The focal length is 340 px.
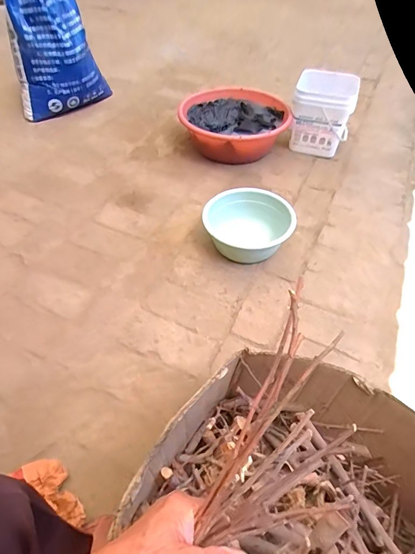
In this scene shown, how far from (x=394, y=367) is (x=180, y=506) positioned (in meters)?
0.734

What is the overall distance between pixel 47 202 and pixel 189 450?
0.971 meters

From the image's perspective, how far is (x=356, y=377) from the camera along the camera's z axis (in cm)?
56.3

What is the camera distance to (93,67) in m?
1.557

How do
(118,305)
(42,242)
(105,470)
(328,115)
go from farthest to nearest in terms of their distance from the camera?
(328,115) > (42,242) > (118,305) > (105,470)

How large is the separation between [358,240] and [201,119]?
30.12 inches

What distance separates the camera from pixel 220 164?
4.511ft

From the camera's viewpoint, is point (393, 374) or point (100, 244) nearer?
point (393, 374)

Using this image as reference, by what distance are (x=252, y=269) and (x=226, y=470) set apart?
0.780m

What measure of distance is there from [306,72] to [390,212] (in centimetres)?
59.8

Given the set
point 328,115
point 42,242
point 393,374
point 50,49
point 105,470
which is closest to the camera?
point 105,470

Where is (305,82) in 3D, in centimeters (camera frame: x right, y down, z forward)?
(36.1, -71.4, 126.4)

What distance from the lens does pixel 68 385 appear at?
787 mm

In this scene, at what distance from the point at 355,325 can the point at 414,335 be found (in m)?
0.149

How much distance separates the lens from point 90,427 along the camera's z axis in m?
0.736

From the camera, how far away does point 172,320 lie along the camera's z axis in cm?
92.1

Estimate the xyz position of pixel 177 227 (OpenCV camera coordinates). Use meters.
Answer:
(-0.099, -0.163, 1.142)

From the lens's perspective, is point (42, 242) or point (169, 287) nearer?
point (169, 287)

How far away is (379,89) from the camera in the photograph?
5.868 ft

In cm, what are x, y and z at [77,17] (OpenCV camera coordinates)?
(-56.3, -112.5, 149.2)

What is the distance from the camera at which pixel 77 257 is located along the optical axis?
1.023 metres

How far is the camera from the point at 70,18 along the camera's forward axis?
4.670 feet

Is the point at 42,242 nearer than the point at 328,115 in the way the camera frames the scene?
Yes
